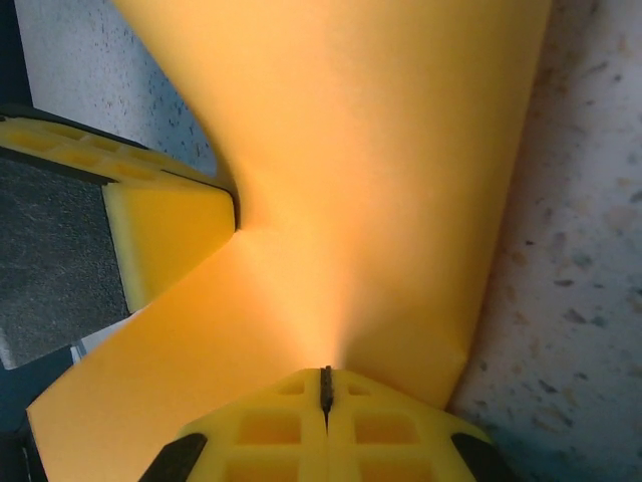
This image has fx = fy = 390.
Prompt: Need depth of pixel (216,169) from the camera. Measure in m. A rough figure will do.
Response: About 0.13 m

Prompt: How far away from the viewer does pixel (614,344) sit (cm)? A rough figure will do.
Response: About 5 cm

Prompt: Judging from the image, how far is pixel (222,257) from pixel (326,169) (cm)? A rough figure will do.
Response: About 6 cm

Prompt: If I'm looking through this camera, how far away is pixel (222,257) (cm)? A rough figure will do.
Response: About 13 cm

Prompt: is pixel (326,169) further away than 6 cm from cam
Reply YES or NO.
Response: YES

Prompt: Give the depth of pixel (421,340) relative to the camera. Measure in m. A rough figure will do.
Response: About 0.07 m

